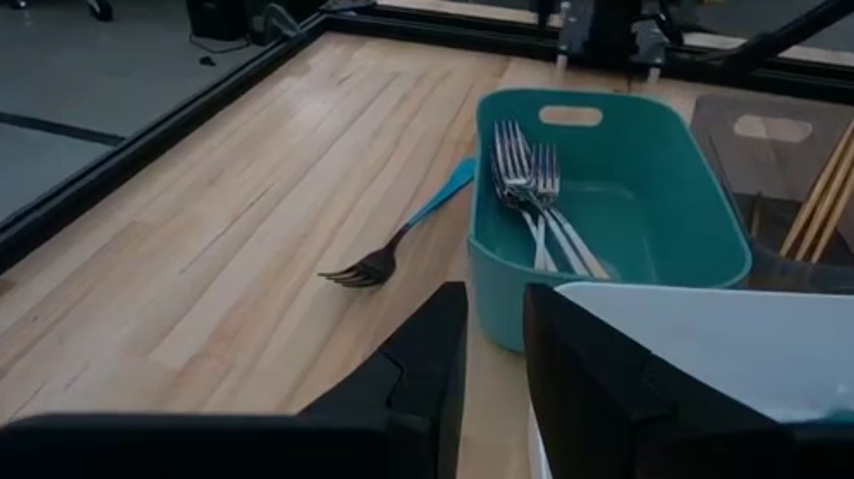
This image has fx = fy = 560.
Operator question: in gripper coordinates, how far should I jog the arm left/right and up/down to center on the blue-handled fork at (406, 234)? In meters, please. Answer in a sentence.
Aligning the claw with the blue-handled fork at (406, 234) in the gripper's frame takes 0.04 meters left and 0.10 meters down.

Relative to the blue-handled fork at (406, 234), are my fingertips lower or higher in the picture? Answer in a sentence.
In the picture, the fingertips appear lower than the blue-handled fork at (406, 234).

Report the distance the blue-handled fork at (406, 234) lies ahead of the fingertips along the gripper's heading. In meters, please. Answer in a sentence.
The approach depth from the fingertips to the blue-handled fork at (406, 234) is about 0.28 meters.

